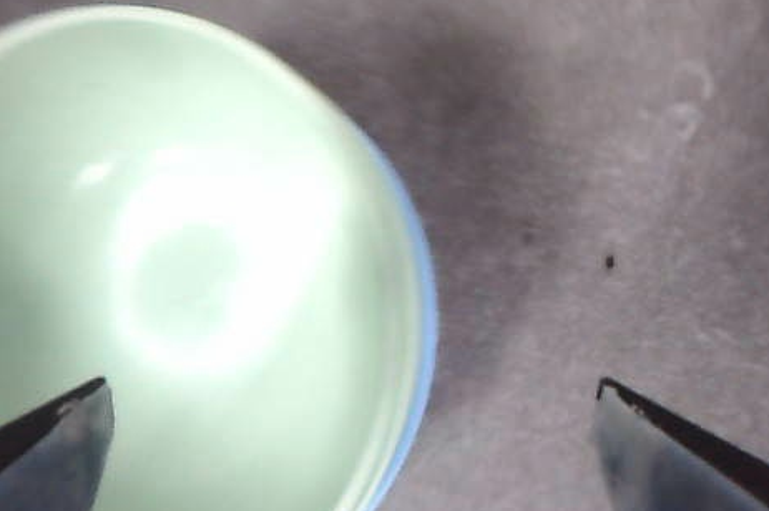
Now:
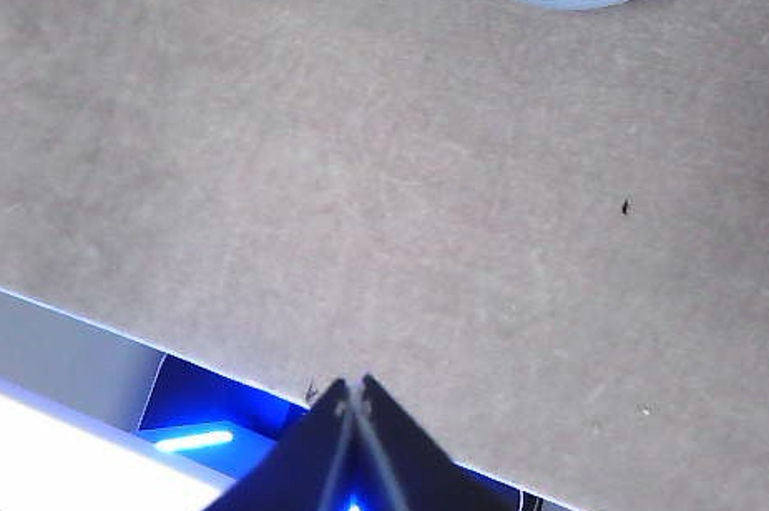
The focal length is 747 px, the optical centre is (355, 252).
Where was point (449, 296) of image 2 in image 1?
out of view
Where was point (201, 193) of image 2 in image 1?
out of view
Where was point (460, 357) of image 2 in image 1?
out of view
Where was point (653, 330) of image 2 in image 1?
out of view
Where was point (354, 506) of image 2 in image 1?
moved
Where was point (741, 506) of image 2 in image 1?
out of view
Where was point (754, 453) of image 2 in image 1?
out of view
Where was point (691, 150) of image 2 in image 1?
out of view
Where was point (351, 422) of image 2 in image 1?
on the gripper
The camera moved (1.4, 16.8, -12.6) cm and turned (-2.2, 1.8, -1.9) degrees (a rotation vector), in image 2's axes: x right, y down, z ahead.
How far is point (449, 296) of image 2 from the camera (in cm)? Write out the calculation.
Match in image 1: out of view, so can't triangulate
Depth ≈ 33.8 cm
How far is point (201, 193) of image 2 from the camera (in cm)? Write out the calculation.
Match in image 1: out of view, so can't triangulate
Depth ≈ 37.0 cm
